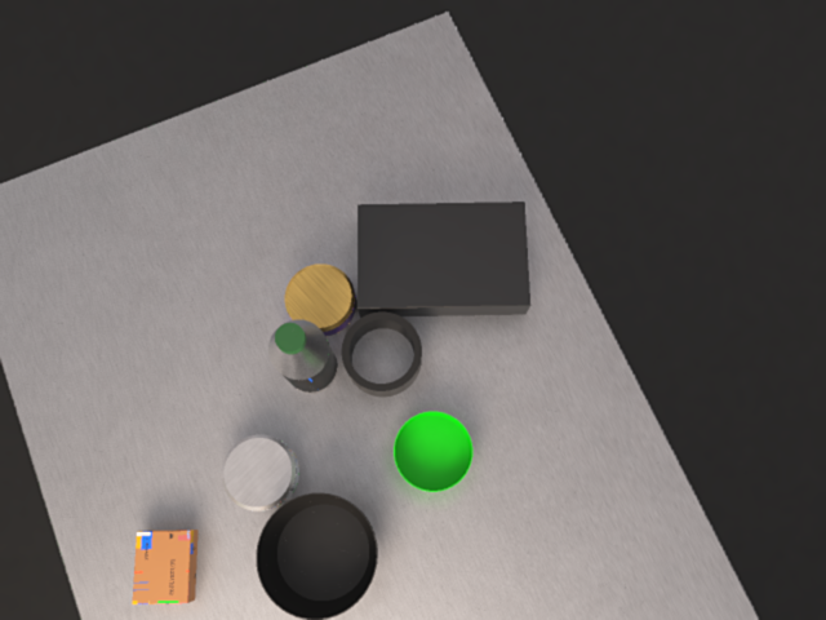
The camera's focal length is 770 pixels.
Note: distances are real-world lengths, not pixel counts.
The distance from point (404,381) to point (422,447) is 8.7 cm.
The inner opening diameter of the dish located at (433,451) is 8.8 cm.
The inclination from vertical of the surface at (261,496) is 90 degrees.
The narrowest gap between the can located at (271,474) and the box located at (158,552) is 5.4 cm.
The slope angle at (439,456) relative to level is 0 degrees.
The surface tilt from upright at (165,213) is 90 degrees.
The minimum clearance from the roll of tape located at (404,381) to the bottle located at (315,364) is 0.9 cm.
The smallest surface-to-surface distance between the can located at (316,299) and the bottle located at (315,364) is 0.8 cm.
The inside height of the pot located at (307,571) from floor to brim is 6.2 cm.
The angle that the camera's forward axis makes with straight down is 14 degrees.
